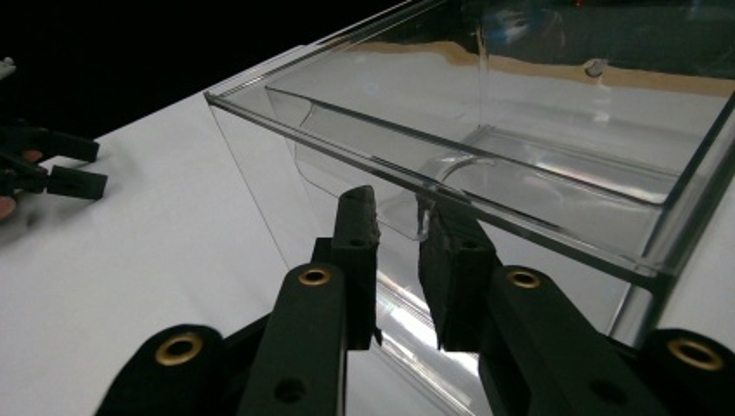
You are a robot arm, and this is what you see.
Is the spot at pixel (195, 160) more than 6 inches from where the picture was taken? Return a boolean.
True
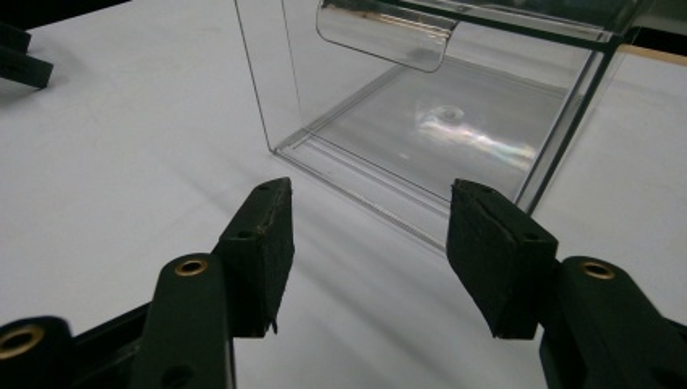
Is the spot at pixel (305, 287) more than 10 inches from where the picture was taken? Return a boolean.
False
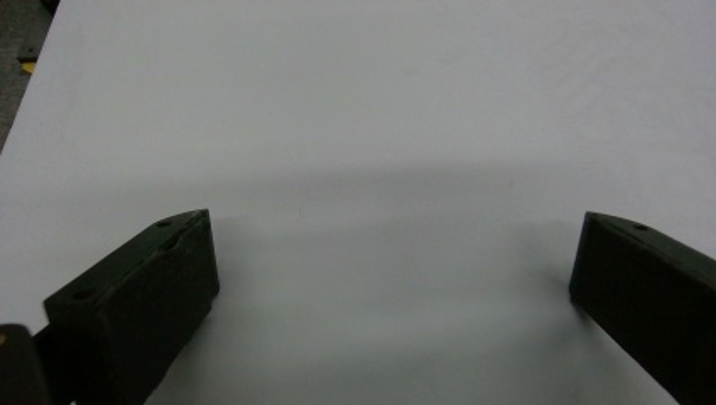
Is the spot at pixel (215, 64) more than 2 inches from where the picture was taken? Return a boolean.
True
